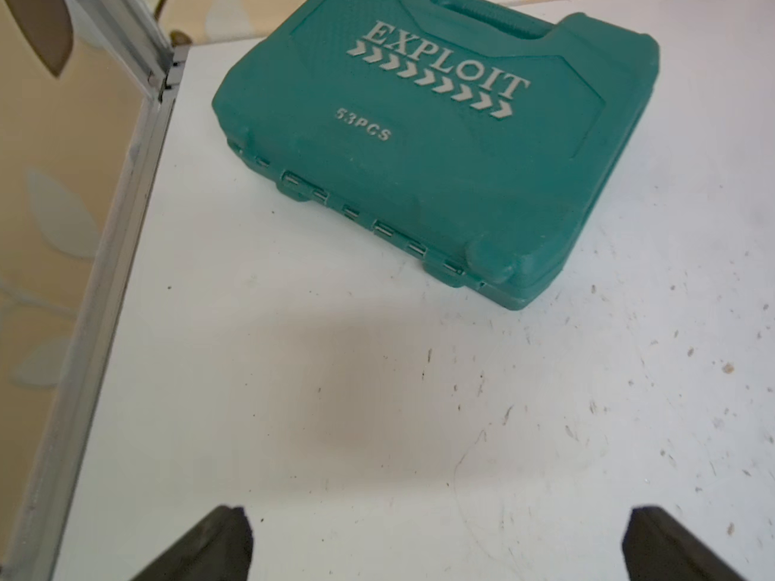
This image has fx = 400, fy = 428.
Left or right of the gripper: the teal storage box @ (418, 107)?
The answer is left.
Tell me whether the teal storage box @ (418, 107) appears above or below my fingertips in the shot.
In the shot, the teal storage box @ (418, 107) is above the fingertips.
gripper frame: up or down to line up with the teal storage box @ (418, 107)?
You'd move up.
